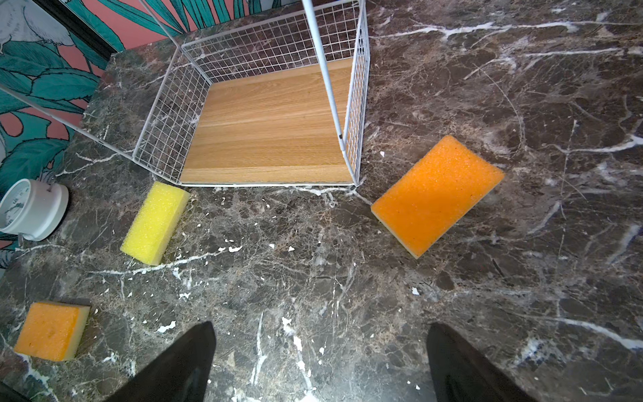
Input: Moving the loose orange sponge at <438, 194> toward the bare bottom board at <271, 132>: is that a move to the left or to the right in this view?
Output: left
Input: Which horizontal direction does the bare bottom board at <271, 132> take toward the loose yellow sponge at <155, 223> in this image, right or left?
Output: left
Input: To get to the bare bottom board at <271, 132>, does the loose yellow sponge at <155, 223> need to travel up or down in the frame?
Output: up
Input: With the loose orange sponge at <438, 194> as the destination, does the loose yellow sponge at <155, 223> travel closer to the camera or farther from the camera?
Output: closer
Input: Is it true that advancing the gripper 14 centimetres would make its fingertips overshoot the bare bottom board at <271, 132>? Write 1 for yes and 0 for no.
Output: 0
